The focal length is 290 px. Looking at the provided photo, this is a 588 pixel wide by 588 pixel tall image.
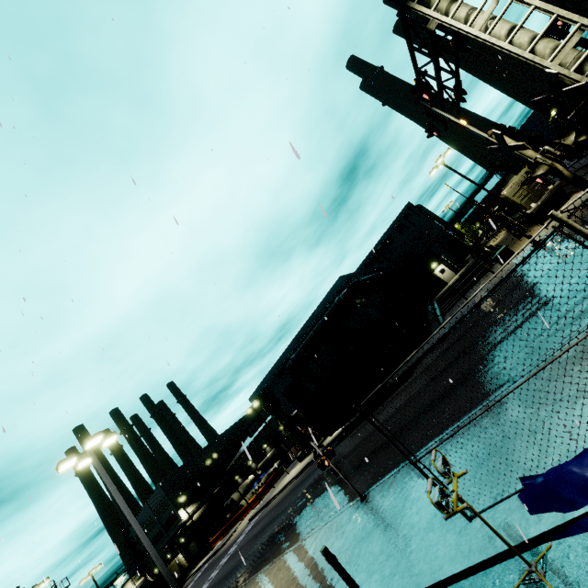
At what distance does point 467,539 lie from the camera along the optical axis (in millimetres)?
5695

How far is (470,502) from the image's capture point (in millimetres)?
6406

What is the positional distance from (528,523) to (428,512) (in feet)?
10.1

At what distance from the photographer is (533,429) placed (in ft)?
21.4

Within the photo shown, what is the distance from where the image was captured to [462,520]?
244 inches

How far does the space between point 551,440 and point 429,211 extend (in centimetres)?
6625

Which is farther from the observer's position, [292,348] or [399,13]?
[292,348]

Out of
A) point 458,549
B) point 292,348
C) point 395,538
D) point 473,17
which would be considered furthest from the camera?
point 292,348

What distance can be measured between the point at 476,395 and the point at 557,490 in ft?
22.3

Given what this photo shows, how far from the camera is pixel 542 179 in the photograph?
7.95 metres

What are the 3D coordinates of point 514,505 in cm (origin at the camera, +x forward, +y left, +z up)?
(537, -404, -387)

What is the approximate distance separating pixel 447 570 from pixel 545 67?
10.2 meters

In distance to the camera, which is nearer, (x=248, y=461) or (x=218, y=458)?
(x=248, y=461)

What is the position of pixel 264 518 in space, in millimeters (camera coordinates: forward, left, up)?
(30828, 3131, -23555)

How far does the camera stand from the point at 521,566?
4.61 metres

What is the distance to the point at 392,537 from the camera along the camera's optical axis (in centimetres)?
785

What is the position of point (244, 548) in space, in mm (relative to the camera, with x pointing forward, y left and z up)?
(26719, 4467, -23170)

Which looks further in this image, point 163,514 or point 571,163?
point 163,514

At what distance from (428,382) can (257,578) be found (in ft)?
46.0

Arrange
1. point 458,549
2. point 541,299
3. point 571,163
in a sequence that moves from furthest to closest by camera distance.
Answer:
point 571,163
point 541,299
point 458,549

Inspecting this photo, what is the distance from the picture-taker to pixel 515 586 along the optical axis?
14.4 ft

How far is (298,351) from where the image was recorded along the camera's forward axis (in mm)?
34750

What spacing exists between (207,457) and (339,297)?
5485 cm
